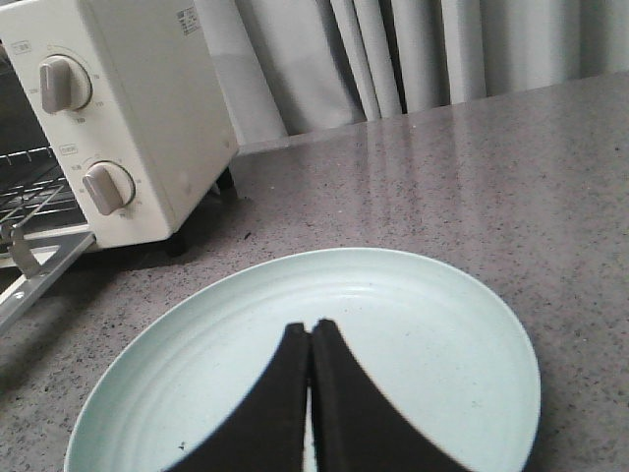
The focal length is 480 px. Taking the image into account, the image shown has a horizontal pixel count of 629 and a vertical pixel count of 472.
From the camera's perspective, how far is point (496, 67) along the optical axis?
644mm

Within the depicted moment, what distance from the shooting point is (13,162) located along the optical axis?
53.9cm

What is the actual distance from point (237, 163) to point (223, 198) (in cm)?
11.5

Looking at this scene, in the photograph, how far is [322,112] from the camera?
694 millimetres

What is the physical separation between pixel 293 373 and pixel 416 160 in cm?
43.1

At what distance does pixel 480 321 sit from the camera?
0.23 meters

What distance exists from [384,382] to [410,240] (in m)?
0.14

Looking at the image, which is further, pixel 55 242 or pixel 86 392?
pixel 55 242

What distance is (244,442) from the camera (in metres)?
0.07

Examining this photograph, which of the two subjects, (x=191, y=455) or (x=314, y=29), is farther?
(x=314, y=29)

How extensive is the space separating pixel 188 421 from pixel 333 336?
165 mm

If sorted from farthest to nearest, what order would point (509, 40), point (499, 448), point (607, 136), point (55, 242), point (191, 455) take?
1. point (509, 40)
2. point (607, 136)
3. point (55, 242)
4. point (499, 448)
5. point (191, 455)

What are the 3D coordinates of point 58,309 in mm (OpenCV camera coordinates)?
(-202, 65, 377)

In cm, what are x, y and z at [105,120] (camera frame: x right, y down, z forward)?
(-15.0, -7.4, 34.2)

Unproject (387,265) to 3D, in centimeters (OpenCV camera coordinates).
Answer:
(4.2, 2.4, 28.9)

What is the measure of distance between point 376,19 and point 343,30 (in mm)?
44

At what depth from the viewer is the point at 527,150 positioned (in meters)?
0.45

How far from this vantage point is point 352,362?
9.1cm

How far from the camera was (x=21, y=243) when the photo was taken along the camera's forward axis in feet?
1.13

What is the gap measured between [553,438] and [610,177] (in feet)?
0.83

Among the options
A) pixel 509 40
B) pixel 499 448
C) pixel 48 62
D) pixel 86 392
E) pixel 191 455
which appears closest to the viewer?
pixel 191 455

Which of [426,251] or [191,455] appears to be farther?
[426,251]

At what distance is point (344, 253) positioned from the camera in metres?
0.30
